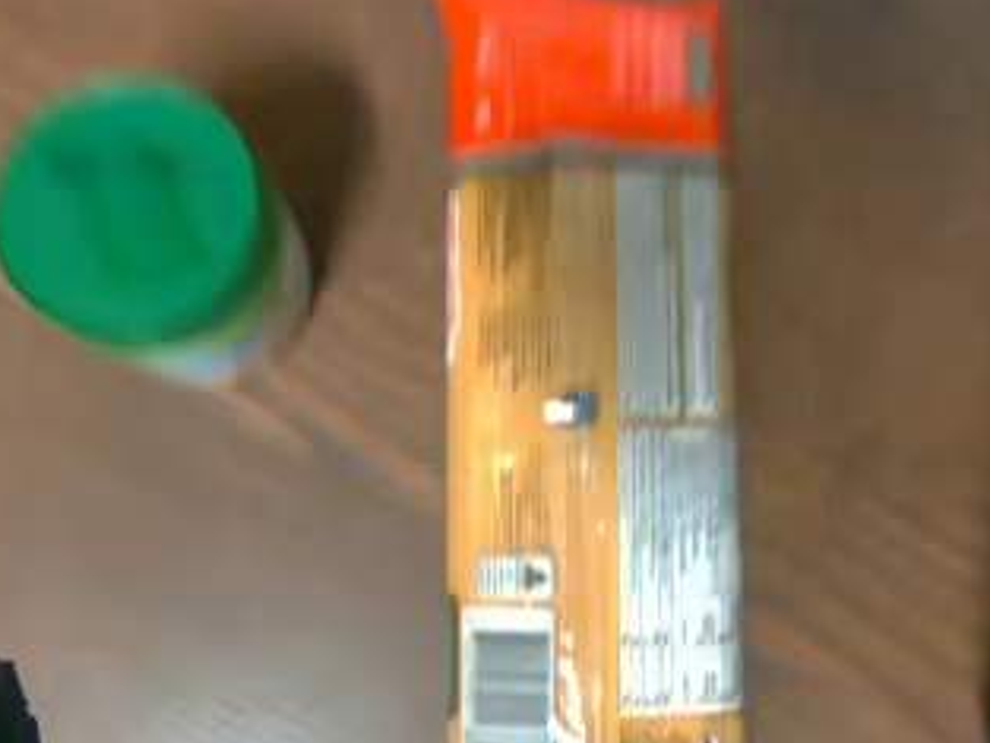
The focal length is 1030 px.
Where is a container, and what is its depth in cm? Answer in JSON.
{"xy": [147, 238], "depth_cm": 24.9}
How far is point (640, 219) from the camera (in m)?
0.309
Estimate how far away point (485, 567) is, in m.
0.295
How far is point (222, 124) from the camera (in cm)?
25.3
